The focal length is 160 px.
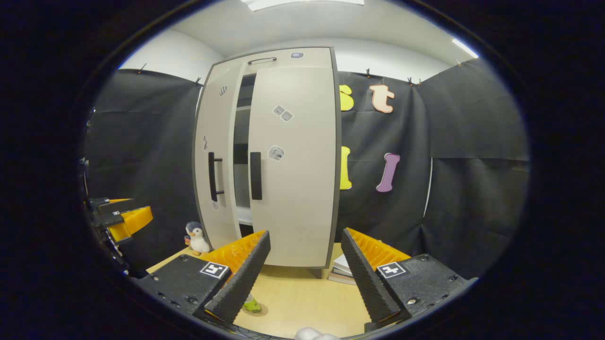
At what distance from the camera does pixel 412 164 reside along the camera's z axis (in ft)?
2.90

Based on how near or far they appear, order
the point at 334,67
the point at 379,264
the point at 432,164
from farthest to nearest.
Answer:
the point at 432,164 > the point at 334,67 > the point at 379,264

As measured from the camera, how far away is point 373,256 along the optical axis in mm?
87

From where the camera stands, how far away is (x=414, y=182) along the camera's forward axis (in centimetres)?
89.3

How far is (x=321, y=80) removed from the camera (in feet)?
1.24

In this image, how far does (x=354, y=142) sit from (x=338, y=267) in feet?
2.73

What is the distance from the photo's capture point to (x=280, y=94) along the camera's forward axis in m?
0.39

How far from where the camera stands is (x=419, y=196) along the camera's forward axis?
0.89m

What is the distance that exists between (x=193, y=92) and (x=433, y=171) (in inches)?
85.38

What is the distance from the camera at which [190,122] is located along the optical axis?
3.280ft

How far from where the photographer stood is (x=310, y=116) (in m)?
0.39

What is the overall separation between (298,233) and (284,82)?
0.53m

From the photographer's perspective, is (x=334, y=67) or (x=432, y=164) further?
(x=432, y=164)

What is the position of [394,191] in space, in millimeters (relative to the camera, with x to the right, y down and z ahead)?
(644, 144, 930)

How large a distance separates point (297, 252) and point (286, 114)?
496 mm

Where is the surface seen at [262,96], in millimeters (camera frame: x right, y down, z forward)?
(-122, -262, 386)

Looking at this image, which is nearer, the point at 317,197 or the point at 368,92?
the point at 317,197

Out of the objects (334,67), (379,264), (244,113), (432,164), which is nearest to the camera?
(379,264)

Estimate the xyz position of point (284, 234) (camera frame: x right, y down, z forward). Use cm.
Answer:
(-6.1, 21.9, 44.2)

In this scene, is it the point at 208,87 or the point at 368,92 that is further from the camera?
the point at 368,92

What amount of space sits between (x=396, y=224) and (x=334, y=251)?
21.89 inches

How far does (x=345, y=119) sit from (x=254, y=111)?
724mm

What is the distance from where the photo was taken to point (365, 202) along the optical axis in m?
0.97
